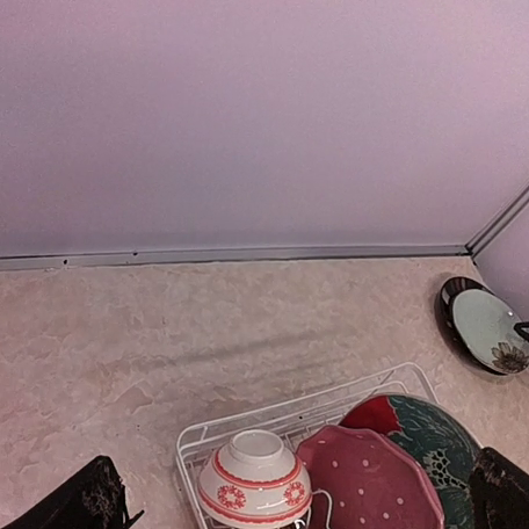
**Estimate the camera's range to the pink dotted plate located at (x=386, y=511). Reply in plain English.**
The camera is separated from the pink dotted plate located at (x=386, y=511) by 32.7cm.

**Which way is the pink dotted plate located at (x=386, y=511) from the fingertips, left or right, and how far? Reply in plain English.**
The side-to-side move that centers the gripper on the pink dotted plate located at (x=386, y=511) is 8.9cm to the right.

**Gripper-frame vertical error to the pink dotted plate located at (x=386, y=511)? Reply in plain English.**
To line the gripper up with the pink dotted plate located at (x=386, y=511) in its own frame, it must move 24.9cm down.

